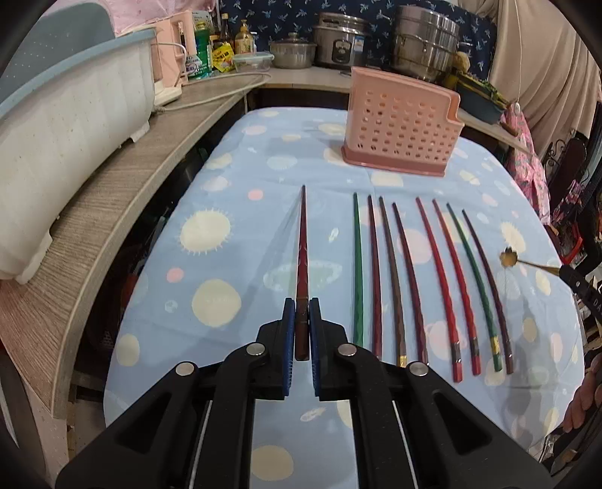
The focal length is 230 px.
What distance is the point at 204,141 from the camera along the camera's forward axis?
0.492 m

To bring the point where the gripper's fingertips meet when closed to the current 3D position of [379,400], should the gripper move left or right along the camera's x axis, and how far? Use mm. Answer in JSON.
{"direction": "right", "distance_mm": 23}

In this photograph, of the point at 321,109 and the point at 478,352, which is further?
the point at 321,109

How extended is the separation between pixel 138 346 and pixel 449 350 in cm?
29.4

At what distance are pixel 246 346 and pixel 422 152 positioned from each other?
355 mm

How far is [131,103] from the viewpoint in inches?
8.34

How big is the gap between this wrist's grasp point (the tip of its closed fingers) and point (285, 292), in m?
0.079

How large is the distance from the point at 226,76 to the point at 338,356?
0.720 metres

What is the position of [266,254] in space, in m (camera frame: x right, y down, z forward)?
(-0.036, 0.010, 0.232)

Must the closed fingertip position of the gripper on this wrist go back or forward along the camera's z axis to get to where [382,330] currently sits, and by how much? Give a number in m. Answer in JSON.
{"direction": "forward", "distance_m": 0.055}

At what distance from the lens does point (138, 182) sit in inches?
8.07

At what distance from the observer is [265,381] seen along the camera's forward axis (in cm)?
6.7

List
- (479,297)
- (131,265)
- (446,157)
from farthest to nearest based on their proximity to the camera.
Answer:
(131,265) → (446,157) → (479,297)

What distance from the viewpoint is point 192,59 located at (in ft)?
1.698

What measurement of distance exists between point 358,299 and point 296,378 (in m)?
0.089

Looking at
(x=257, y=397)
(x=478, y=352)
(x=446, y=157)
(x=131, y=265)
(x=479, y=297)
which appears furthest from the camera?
(x=131, y=265)

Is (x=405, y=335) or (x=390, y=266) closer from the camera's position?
(x=405, y=335)

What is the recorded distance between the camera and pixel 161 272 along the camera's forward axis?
0.698ft

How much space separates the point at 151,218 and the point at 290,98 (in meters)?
0.527

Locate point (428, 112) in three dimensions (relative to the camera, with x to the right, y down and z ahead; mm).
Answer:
(176, -183, 248)

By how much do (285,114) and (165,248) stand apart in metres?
0.395

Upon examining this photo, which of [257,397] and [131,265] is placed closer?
[257,397]

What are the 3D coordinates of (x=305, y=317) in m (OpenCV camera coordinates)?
(0.002, 0.040, 0.121)

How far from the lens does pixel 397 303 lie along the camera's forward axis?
0.198 meters

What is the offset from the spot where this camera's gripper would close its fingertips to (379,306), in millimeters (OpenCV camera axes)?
(71, 22, 67)

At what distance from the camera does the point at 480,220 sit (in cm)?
27.3

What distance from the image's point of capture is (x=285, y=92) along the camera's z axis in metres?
0.596
